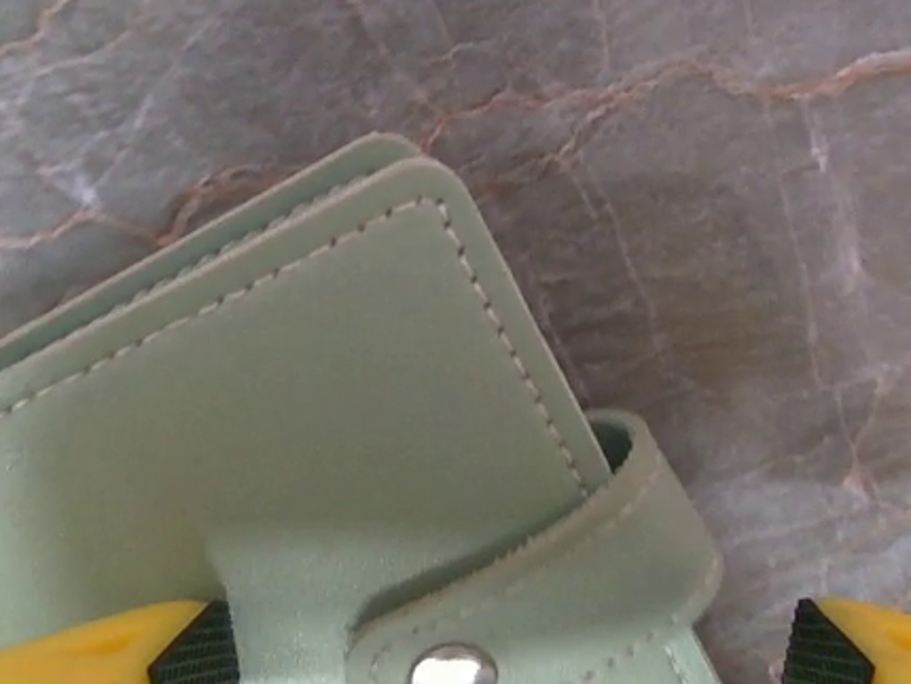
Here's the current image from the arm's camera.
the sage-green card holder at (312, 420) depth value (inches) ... 3.4
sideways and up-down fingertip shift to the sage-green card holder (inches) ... left 0.8; up 1.0
